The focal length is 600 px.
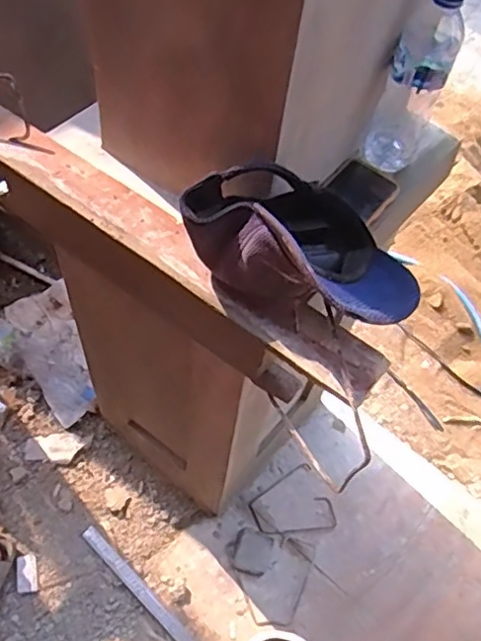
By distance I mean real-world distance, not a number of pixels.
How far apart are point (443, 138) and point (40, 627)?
3.557ft

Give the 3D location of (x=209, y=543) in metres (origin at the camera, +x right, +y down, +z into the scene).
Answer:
(-0.065, 0.471, 1.251)

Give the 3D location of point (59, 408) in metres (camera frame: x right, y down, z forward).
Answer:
(-0.393, 0.191, 1.290)

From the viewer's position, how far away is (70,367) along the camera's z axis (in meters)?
1.344

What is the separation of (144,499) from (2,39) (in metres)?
0.940

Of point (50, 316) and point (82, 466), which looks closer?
point (82, 466)

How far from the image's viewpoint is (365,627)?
1200 mm

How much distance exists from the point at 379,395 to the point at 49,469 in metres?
0.800

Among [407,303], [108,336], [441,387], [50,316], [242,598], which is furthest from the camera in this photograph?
[441,387]

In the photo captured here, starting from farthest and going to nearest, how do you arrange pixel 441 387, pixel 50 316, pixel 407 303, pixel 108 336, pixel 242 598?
pixel 441 387 > pixel 50 316 > pixel 242 598 > pixel 108 336 > pixel 407 303

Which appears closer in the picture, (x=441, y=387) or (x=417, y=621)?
(x=417, y=621)

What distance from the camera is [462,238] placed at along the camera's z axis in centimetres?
167.6

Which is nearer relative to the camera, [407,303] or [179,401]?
[407,303]

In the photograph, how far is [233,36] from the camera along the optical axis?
1.794 feet

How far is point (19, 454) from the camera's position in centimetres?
122.6

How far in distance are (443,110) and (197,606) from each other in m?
1.689

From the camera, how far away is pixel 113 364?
110.5cm

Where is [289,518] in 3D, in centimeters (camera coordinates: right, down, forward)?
(10.7, 42.9, 129.5)

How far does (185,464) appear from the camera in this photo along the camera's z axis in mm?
1177

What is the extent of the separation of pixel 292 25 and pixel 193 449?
0.795m

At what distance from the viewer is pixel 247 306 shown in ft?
2.101

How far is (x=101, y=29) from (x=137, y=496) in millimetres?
932

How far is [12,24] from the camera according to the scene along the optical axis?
42.25 inches
